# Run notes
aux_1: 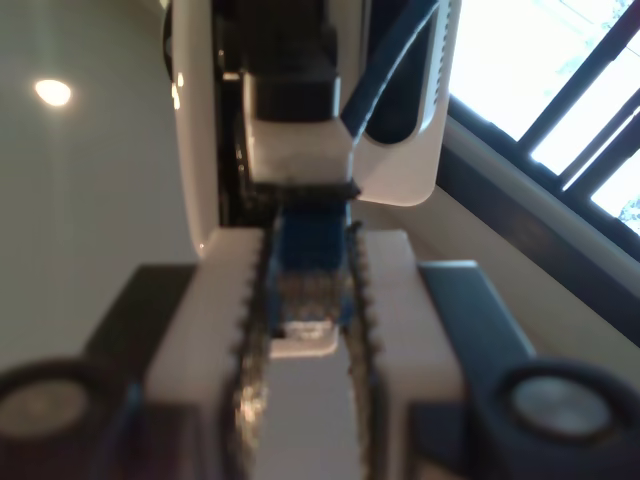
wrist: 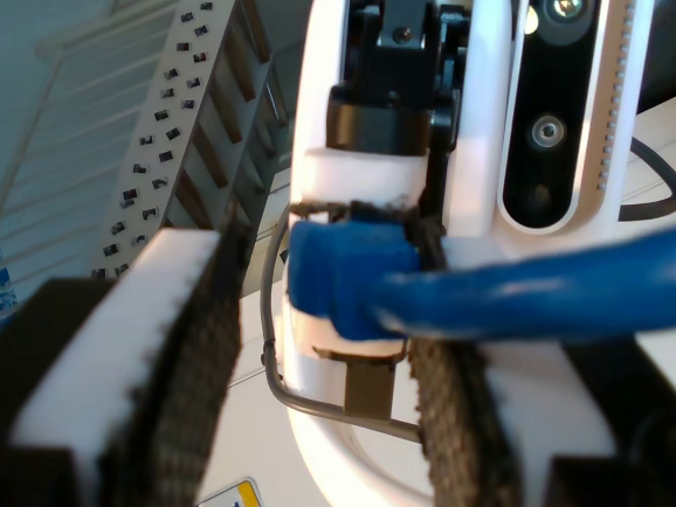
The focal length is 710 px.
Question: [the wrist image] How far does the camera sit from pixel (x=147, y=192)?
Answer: 4.58 m

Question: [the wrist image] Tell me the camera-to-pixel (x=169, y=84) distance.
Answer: 4.34 m

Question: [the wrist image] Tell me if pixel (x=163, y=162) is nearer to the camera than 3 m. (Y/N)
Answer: N

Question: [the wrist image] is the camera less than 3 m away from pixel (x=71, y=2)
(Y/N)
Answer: N

